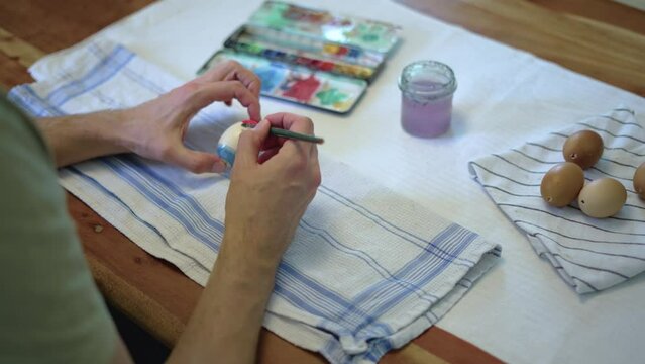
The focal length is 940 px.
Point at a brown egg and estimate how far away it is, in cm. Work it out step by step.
Pixel: (562, 184)
Edge pixels: (546, 202), (579, 166)
Apparent span = sqrt((579 - 546)**2 + (202 - 166)**2) = 49 px
Physical span ~ 5.3 cm
Depth = focal length * physical span / apparent span = 940 * 5.3 / 49 = 101.7 cm
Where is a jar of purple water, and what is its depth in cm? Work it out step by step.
Pixel: (426, 98)
Edge pixels: (424, 137), (429, 61)
Apparent span = sqrt((429 - 424)**2 + (137 - 61)**2) = 76 px
Physical span ~ 9.2 cm
Depth = focal length * physical span / apparent span = 940 * 9.2 / 76 = 113.8 cm
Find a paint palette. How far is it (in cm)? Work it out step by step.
Pixel: (298, 82)
Edge pixels: (211, 58), (358, 98)
Apparent span = sqrt((358 - 211)**2 + (98 - 58)**2) = 152 px
Physical span ~ 19.9 cm
Depth = focal length * physical span / apparent span = 940 * 19.9 / 152 = 123.1 cm
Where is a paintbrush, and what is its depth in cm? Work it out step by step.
Pixel: (287, 133)
Edge pixels: (242, 122), (324, 142)
Apparent span = sqrt((324 - 242)**2 + (142 - 122)**2) = 84 px
Physical span ~ 8.8 cm
Depth = focal length * physical span / apparent span = 940 * 8.8 / 84 = 98.5 cm
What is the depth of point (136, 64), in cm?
127.7
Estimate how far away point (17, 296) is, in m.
0.72
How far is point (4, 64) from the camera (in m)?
1.30
